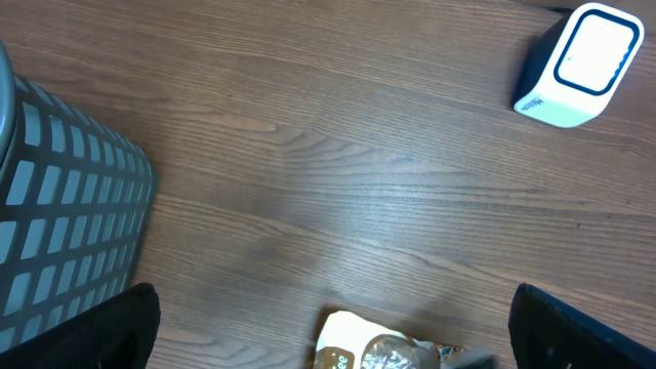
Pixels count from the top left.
- Does the grey gridded bin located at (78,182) lie left or right of the jaws?
- left
- Question for the scene: gripper goes 0.31 metres ahead in its facing direction — is the grey gridded bin still beyond it?
- no
